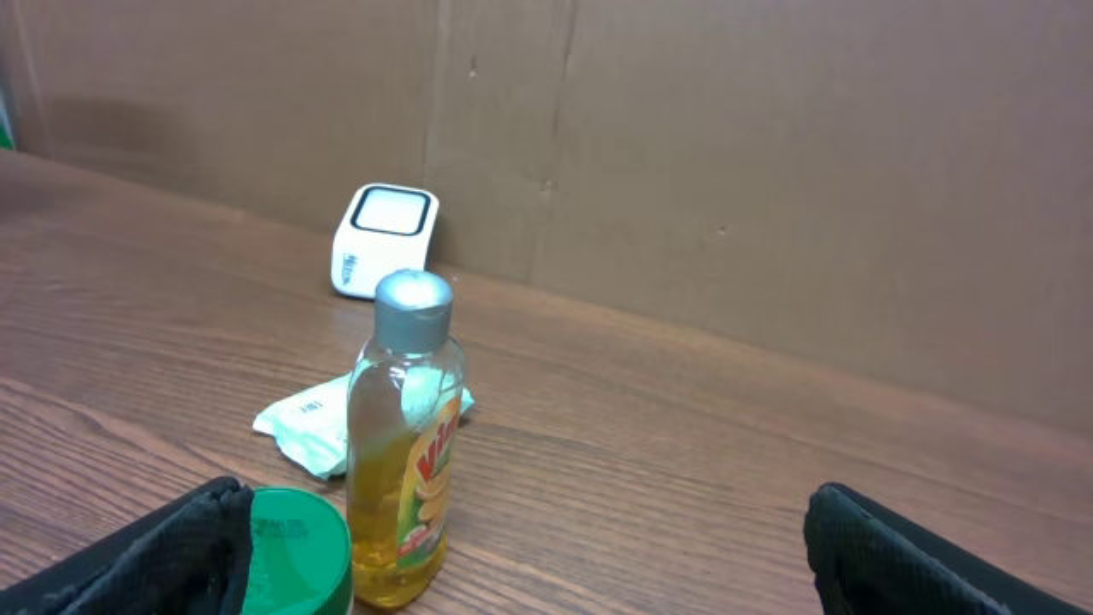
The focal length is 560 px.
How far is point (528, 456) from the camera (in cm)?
38.5
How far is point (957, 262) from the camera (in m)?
0.530
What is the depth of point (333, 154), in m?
0.675
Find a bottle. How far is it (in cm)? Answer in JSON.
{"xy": [407, 374], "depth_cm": 22.4}
